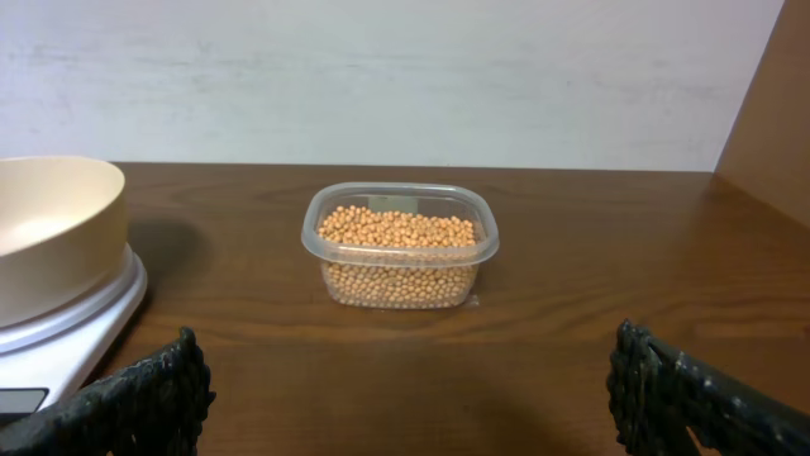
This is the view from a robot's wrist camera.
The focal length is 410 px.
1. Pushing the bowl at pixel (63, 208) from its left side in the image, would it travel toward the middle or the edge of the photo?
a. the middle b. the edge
a
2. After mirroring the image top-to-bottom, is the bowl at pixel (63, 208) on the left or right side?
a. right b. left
b
